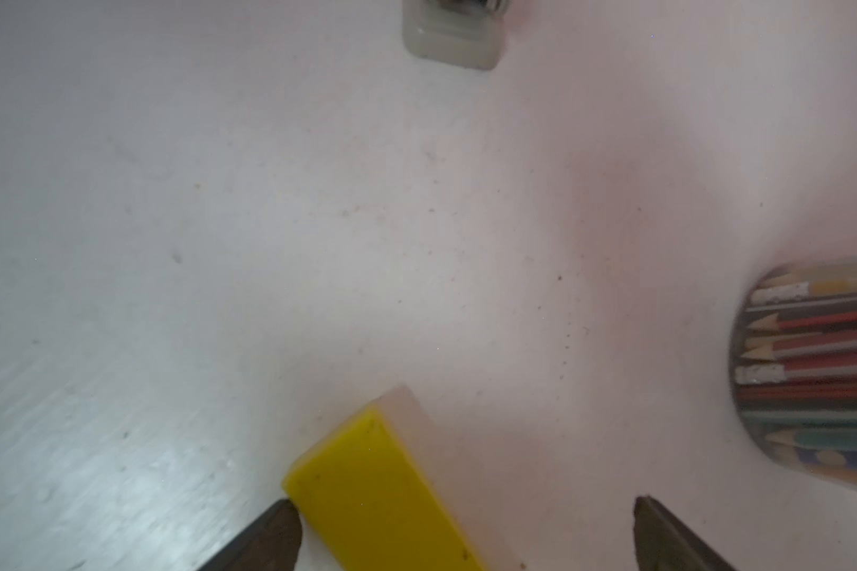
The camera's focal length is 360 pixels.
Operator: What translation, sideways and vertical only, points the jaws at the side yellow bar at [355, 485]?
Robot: Left by 0.031 m, then up by 0.012 m.
